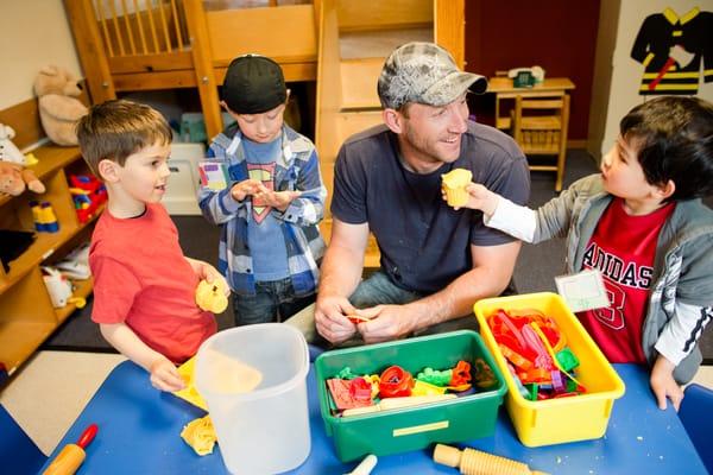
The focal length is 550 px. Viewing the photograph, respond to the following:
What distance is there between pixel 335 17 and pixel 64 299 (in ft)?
7.22

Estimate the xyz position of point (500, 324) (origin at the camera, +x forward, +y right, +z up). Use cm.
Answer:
(116, 31, -19)

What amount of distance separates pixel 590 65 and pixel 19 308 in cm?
433

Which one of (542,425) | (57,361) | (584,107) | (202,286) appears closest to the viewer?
(542,425)

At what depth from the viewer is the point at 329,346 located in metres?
1.62

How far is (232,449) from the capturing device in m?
1.00

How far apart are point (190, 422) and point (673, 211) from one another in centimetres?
114

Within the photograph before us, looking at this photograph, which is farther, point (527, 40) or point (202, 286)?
point (527, 40)

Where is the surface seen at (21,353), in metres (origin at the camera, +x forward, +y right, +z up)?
(2.52, -1.53, -0.53)

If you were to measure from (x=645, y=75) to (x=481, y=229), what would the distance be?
3.11m

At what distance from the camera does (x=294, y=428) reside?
1006mm

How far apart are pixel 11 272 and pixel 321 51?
188 cm

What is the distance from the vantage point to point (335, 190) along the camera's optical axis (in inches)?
67.5

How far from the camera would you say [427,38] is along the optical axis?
352cm

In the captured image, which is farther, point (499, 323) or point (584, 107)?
point (584, 107)

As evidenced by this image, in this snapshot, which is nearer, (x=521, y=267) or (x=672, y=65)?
(x=521, y=267)

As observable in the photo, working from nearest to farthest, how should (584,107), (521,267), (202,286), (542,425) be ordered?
(542,425) < (202,286) < (521,267) < (584,107)

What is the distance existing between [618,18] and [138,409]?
12.9ft

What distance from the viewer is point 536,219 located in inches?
56.9

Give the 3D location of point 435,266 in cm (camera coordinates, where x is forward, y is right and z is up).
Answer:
(168, 24, -9)

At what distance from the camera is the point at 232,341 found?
113 centimetres

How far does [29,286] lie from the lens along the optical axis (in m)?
2.63

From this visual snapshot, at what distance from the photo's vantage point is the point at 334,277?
65.4 inches
